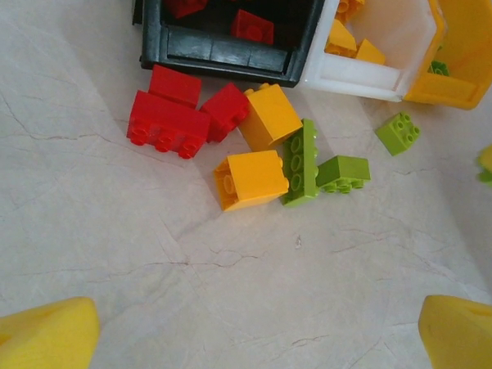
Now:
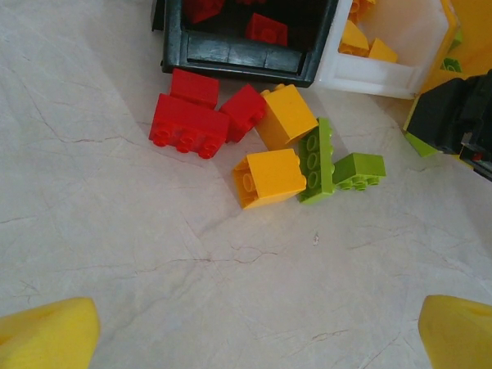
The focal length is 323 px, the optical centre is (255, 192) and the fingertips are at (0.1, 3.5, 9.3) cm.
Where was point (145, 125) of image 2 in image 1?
[123, 122]
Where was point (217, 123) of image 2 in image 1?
[197, 122]
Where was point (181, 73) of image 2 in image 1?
[161, 69]
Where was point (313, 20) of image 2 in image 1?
[299, 18]
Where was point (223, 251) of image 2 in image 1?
[202, 254]
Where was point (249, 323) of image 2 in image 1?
[227, 328]
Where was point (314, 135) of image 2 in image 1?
[299, 136]
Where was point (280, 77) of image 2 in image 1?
[264, 76]
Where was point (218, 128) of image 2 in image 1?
[199, 127]
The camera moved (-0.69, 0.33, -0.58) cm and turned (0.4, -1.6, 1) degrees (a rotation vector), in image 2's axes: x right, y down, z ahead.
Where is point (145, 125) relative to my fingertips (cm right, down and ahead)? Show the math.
Same point in image 1: (123, 122)
Lens distortion: small
Corrected for the turn = (123, 122) rotated by (-0.4, 1.6, -1) degrees = (132, 127)
Parallax in x = 132 - 145 = -13 px
Pixels from centre = 132 - 255 = -123 px
Depth = (focal length * move right - pixels from centre * move ahead) / parallax = (323 * (-0.69) - (-123) * (-0.58)) / (-13) = (-222.87 - 71.34) / (-13) = -294.21 / (-13) = 22.6 cm
Right of the camera = (x - centre x) * depth / focal length = (145 - 255) * 22.6 / 323 = -7.7 cm
Down from the camera = (y - centre y) * depth / focal length = (125 - 192) * 22.6 / 323 = -4.7 cm
Offset = (right, down, depth) - fingertips = (-7.7, -4.7, 22.6) - (0.1, 3.5, 9.3) = (-7.8, -8.2, 13.3) cm
Between the fingers? no
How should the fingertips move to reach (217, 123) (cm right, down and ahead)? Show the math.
Same point in image 1: (197, 122)
Lens distortion: small
Corrected for the turn = (197, 122) rotated by (-0.4, 1.6, -1) degrees = (205, 126)
Parallax in x = 205 - 217 = -12 px
Pixels from centre = 205 - 255 = -50 px
Depth = (focal length * move right - pixels from centre * move ahead) / parallax = (323 * (-0.69) - (-50) * (-0.58)) / (-12) = (-222.87 - 29) / (-12) = -251.87 / (-12) = 21.0 cm
Right of the camera = (x - centre x) * depth / focal length = (217 - 255) * 21.0 / 323 = -2.5 cm
Down from the camera = (y - centre y) * depth / focal length = (123 - 192) * 21.0 / 323 = -4.5 cm
Offset = (right, down, depth) - fingertips = (-2.5, -4.5, 21.0) - (0.1, 3.5, 9.3) = (-2.6, -8.0, 11.7) cm
Between the fingers? no
